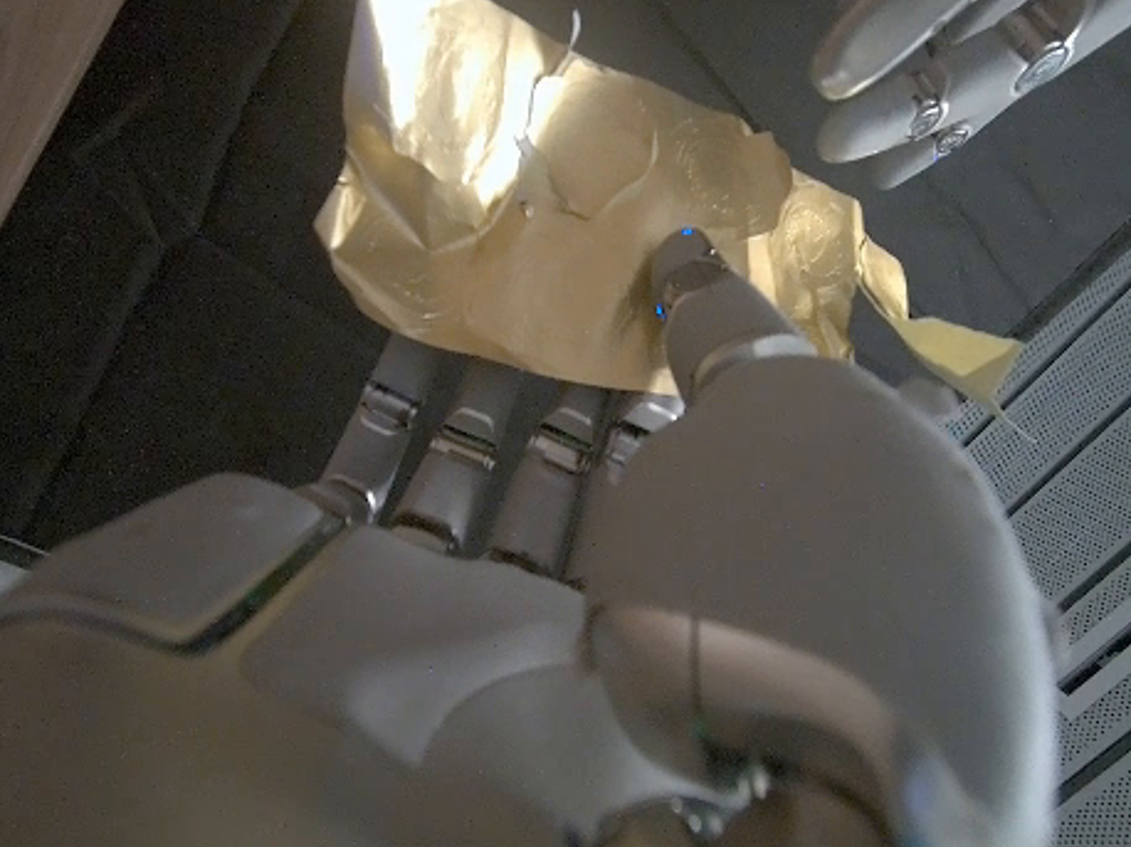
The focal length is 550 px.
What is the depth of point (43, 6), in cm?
34.5
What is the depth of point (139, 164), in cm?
46.1
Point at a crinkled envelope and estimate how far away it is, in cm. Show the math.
Location: (534, 164)
Edge pixels: (582, 382), (716, 112)
Span in pixels = √((716 - 582)² + (382 - 112)²) = 301 px
Real span ≈ 7.8 cm
Depth = focal length × real span / span in pixels = 550 × 7.8 / 301 = 14.3 cm
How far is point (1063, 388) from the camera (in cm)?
128.7
